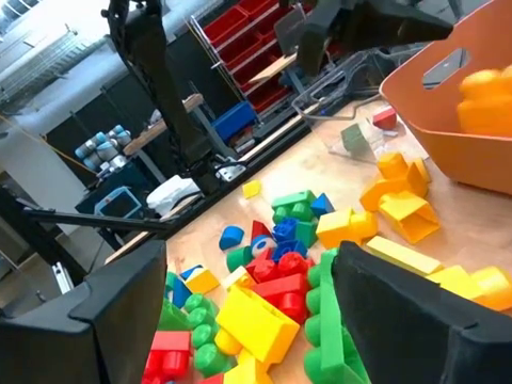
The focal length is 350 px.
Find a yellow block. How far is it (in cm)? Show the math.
Position in the image: (251, 319)
Edge pixels: (224, 302), (287, 349)
Apparent span = sqrt((287 - 224)^2 + (349 - 302)^2) = 79 px
Real span ≈ 7.4 cm
Depth = focal length * real span / apparent span = 350 * 7.4 / 79 = 32.8 cm
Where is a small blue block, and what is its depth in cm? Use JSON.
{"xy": [232, 236], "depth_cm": 54.5}
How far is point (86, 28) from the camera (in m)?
3.917
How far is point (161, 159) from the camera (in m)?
3.167
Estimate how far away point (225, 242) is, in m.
0.550
